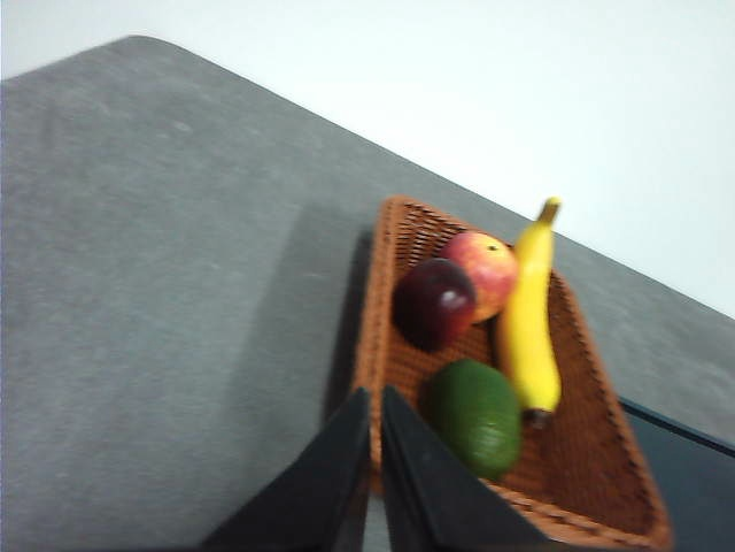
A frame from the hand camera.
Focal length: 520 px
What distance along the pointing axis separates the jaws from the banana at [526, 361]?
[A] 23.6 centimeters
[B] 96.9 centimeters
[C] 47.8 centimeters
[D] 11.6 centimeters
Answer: A
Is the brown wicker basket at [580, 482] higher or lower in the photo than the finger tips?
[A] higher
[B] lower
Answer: B
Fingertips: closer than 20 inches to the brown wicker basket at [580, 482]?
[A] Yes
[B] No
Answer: A
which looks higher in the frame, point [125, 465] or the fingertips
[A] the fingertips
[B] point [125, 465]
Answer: A
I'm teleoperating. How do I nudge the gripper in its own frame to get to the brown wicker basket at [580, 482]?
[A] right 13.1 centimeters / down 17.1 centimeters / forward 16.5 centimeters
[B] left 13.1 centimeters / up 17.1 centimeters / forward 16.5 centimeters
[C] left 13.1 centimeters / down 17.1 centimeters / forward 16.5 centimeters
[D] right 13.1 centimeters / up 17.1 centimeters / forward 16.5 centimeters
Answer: A
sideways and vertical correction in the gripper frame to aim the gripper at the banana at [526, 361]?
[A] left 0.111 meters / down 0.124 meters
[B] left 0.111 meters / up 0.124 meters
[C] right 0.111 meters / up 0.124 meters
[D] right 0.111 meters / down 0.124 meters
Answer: D
